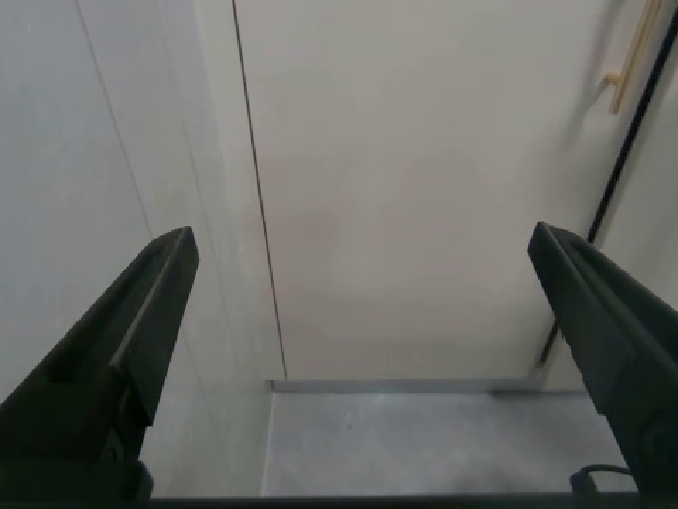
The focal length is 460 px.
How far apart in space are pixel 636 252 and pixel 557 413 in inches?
13.72

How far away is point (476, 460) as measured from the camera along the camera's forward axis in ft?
2.449

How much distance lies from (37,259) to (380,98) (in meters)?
0.343

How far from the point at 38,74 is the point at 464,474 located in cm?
76.2

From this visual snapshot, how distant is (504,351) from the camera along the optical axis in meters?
0.695

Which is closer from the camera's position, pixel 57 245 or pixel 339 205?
pixel 57 245

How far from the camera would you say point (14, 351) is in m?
0.178

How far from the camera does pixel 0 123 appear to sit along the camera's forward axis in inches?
6.58

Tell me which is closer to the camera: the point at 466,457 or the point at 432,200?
the point at 432,200

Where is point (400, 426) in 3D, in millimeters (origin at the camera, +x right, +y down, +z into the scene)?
(105, 294, 786)

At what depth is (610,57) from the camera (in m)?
0.437

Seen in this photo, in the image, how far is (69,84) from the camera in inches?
8.20

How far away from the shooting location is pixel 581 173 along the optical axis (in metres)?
0.512

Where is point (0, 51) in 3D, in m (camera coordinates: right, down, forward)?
(-0.124, -0.074, 0.167)

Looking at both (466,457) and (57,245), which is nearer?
(57,245)

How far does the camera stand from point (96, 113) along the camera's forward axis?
0.758 feet

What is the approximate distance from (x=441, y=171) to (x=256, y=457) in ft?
1.581

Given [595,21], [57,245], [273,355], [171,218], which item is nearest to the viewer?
[57,245]

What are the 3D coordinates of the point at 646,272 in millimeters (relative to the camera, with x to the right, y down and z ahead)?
(400, 23, 601)

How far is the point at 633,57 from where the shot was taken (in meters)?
0.417

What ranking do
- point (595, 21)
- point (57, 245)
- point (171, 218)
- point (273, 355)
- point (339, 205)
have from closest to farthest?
point (57, 245), point (171, 218), point (595, 21), point (339, 205), point (273, 355)

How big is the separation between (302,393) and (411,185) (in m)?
0.479

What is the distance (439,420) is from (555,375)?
0.669 feet
